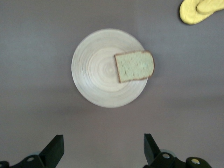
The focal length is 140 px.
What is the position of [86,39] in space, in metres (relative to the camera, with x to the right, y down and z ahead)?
(-0.100, -0.176, 0.512)

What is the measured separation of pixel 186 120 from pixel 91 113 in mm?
416

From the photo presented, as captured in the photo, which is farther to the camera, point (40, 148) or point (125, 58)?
point (40, 148)

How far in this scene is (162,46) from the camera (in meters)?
0.542

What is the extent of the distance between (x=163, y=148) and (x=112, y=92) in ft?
1.155

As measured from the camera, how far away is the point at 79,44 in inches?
21.75

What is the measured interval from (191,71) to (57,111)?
0.599 m

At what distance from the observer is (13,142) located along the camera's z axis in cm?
63.4

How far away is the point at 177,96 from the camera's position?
575mm

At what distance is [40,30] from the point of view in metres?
0.542

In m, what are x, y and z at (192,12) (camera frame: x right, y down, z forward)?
(0.297, -0.271, 0.500)

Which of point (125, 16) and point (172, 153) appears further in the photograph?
point (172, 153)

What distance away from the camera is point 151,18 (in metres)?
0.525

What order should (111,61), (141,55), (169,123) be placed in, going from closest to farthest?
(141,55), (111,61), (169,123)

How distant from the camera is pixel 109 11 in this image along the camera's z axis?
526mm

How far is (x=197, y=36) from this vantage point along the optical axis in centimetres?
53.0

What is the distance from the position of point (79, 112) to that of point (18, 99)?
0.277m
